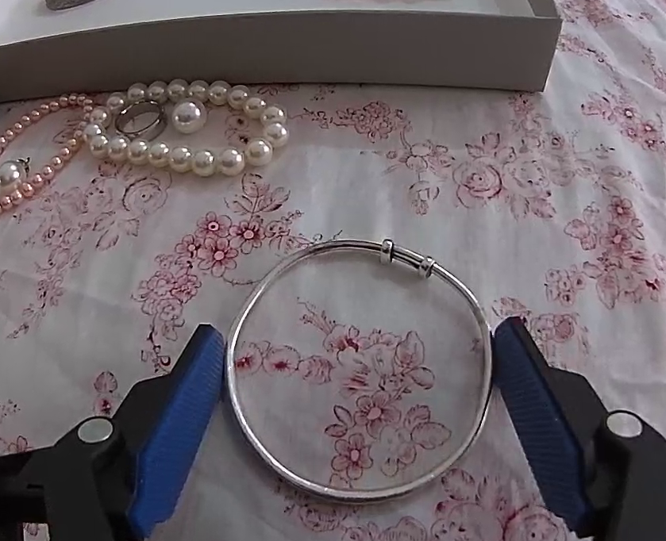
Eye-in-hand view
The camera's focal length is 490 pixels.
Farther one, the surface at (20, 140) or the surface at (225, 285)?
surface at (20, 140)
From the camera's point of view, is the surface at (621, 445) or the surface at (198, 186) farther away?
surface at (198, 186)
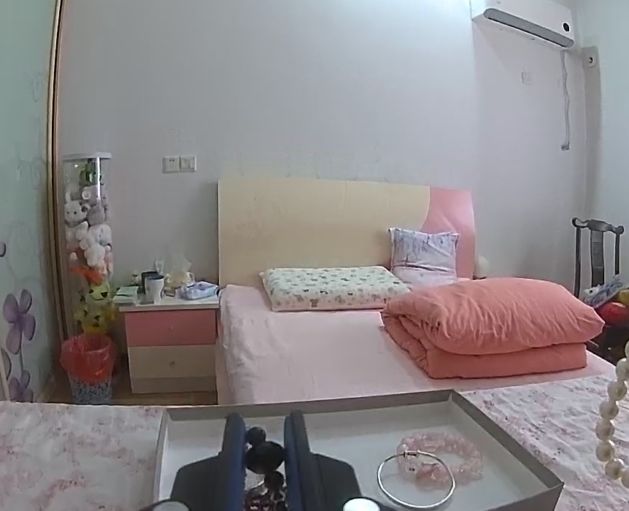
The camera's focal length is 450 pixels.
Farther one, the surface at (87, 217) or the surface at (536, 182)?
surface at (536, 182)
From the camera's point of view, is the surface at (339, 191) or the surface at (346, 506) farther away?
surface at (339, 191)
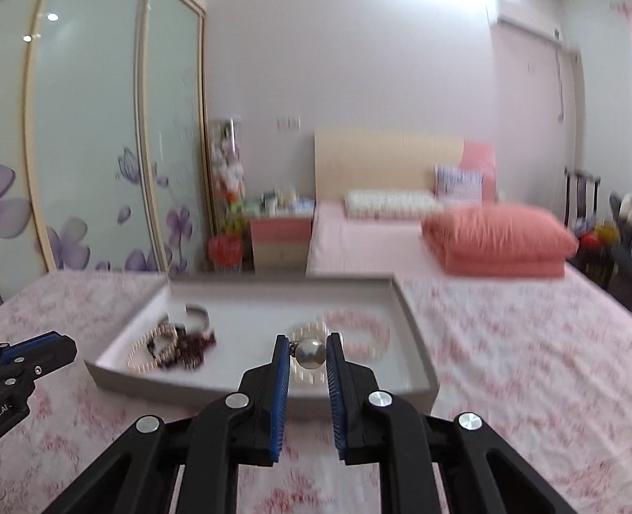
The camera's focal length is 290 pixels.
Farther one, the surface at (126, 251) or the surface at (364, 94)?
surface at (364, 94)
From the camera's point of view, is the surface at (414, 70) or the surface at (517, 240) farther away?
surface at (414, 70)
